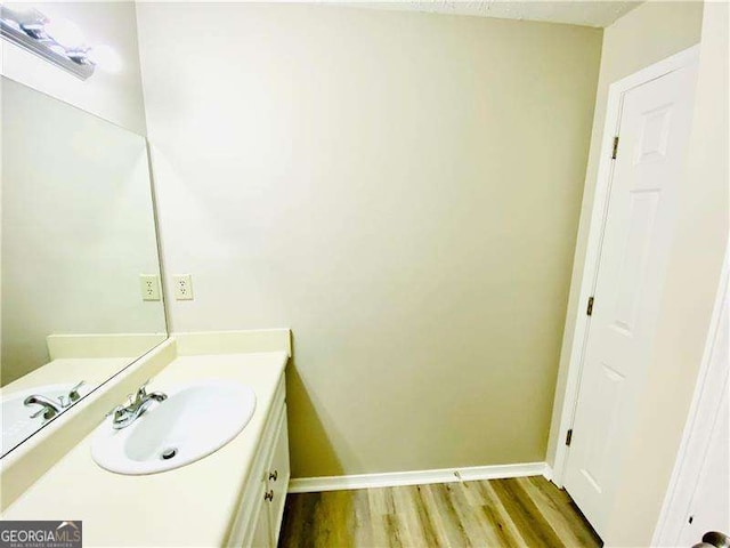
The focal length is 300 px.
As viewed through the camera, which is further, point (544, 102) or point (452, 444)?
point (452, 444)

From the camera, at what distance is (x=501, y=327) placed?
1.60m

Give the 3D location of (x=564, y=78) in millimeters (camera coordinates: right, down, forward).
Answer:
(923, -907, 1390)

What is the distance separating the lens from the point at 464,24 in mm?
1315

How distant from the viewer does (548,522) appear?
1.50 m

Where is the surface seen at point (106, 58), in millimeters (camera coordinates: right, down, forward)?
(-844, -702, 979)

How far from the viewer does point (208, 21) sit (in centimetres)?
123

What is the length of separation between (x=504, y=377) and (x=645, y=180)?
111cm

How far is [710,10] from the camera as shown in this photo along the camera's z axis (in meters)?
0.65

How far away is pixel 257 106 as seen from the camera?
130 cm

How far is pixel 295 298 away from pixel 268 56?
3.48ft

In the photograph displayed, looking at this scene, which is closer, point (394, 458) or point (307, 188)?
point (307, 188)

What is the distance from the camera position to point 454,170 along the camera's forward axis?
142cm

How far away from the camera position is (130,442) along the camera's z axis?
0.93 metres

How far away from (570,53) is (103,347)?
229cm

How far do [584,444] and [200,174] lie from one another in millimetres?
2282

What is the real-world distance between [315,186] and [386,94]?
20.3 inches

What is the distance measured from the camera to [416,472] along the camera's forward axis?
67.6 inches

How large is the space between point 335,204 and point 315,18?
77 centimetres

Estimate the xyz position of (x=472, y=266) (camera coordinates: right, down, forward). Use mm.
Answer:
(546, -38, 1520)
